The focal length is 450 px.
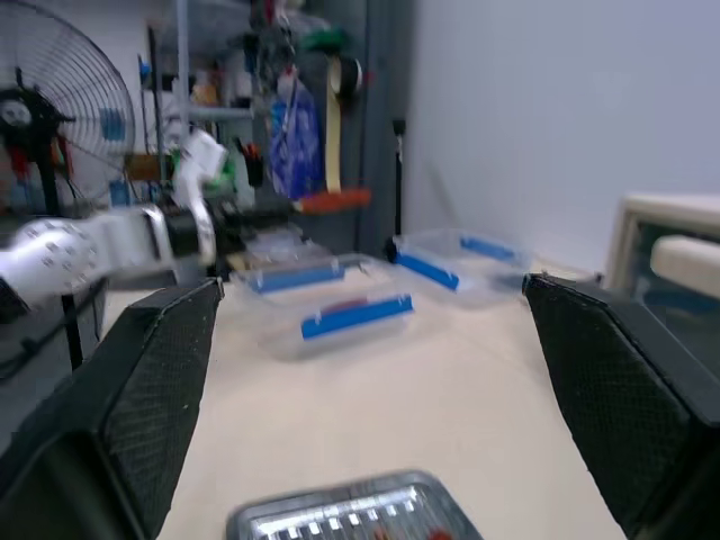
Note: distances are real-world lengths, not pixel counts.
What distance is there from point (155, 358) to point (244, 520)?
0.236 metres

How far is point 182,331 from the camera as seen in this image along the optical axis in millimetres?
79

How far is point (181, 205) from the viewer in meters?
0.432

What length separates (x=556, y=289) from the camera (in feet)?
0.289

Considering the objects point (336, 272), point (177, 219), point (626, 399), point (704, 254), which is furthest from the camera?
point (336, 272)

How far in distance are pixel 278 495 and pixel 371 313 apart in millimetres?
225

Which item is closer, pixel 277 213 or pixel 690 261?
pixel 690 261

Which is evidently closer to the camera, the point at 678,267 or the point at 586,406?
the point at 586,406

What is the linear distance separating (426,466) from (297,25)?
4.068ft

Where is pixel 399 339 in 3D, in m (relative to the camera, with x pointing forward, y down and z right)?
(0.532, 0.083, 0.057)

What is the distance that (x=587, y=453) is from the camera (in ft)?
0.247

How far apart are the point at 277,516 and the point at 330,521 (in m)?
0.032

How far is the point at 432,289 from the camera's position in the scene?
0.653 m

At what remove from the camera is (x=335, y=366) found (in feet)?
1.516

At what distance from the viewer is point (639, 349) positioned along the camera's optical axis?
65 mm

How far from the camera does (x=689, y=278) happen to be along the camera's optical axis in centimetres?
29.8

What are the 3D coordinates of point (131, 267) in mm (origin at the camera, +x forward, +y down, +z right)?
(408, -2, -205)

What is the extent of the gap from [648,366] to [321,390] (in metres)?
0.376

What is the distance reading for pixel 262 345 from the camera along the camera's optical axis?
0.498 metres

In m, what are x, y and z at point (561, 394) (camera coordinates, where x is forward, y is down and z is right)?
(0.084, 0.024, 0.040)

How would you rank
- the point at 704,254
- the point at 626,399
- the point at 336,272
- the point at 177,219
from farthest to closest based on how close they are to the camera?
the point at 336,272 → the point at 177,219 → the point at 704,254 → the point at 626,399

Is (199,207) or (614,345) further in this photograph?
(199,207)

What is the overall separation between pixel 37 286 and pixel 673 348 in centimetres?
41.8
